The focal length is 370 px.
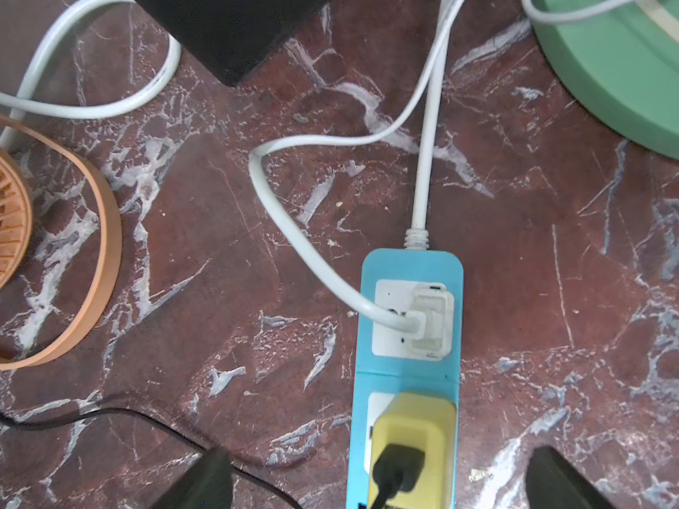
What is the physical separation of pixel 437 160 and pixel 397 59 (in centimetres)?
6.5

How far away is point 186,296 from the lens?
0.242 metres

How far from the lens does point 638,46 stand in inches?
6.55

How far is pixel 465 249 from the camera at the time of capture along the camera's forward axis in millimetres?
200

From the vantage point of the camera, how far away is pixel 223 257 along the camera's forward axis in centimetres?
23.8

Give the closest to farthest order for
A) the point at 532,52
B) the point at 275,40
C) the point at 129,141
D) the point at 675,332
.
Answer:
the point at 675,332 < the point at 532,52 < the point at 275,40 < the point at 129,141

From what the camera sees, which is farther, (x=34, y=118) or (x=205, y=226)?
(x=34, y=118)

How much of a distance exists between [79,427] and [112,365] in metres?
0.040

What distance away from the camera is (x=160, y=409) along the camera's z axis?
237mm

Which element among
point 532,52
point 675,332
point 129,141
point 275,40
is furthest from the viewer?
point 129,141

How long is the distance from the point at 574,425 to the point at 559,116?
15.3cm

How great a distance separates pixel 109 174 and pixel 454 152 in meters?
0.227

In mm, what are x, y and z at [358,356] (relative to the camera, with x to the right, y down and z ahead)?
(10, 45, 178)

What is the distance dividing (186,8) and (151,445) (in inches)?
8.80

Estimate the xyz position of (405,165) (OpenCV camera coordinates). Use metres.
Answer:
(0.040, -0.048, 0.215)

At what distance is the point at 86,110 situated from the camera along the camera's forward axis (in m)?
0.264

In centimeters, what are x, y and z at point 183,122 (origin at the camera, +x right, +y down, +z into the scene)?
(-10.1, -8.1, 25.8)

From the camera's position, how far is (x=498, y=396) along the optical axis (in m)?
0.187

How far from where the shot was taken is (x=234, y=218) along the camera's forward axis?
0.240 meters

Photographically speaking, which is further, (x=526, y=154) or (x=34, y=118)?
(x=34, y=118)

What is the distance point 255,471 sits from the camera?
21.7cm

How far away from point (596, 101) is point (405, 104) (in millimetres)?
102
